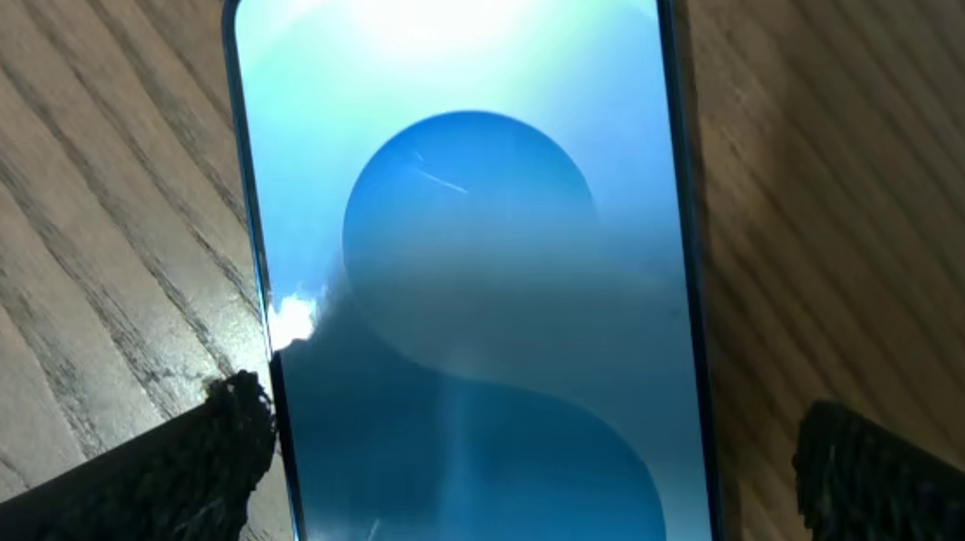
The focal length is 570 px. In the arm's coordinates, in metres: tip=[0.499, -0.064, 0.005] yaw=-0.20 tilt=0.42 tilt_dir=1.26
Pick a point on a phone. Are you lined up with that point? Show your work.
Phone: at (453, 77)
Spot straight below the gripper: (527, 417)
Error right in the picture: about -0.013 m
Error up in the picture: about 0.061 m
Picture right, in the arm's axes = (cos(yaw), sin(yaw)) = (cos(-0.20), sin(-0.20)) = (0.980, -0.199)
Picture up, in the arm's axes = (-sin(yaw), cos(yaw)) = (0.199, 0.980)
Move = error right * picture right + error up * picture up = -0.013 * (0.980, -0.199) + 0.061 * (0.199, 0.980) = (-0.001, 0.062) m
Target = tip + move = (0.499, -0.064) + (-0.001, 0.062) = (0.498, -0.002) m
Distance to move = sqrt((-0.001)^2 + 0.062^2) = 0.062 m
Lined up (within 0.02 m)? 0.062 >= 0.02, so no
